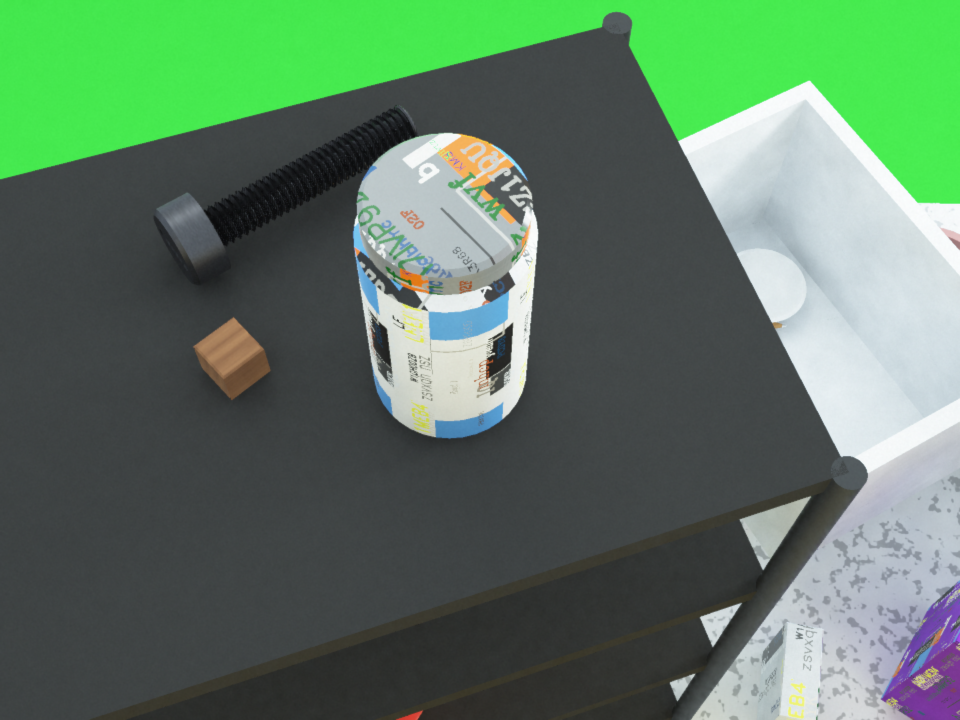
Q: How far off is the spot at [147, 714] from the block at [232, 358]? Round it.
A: 8 inches.
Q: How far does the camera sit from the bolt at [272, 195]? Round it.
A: 21 inches.
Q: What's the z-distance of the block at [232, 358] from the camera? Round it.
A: 20 inches.
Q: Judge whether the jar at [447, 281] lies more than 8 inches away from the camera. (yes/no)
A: Yes.
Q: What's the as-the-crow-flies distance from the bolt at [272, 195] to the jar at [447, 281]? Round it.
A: 7 inches.
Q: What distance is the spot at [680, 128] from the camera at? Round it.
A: 88 inches.
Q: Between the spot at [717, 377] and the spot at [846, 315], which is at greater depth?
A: The spot at [846, 315].
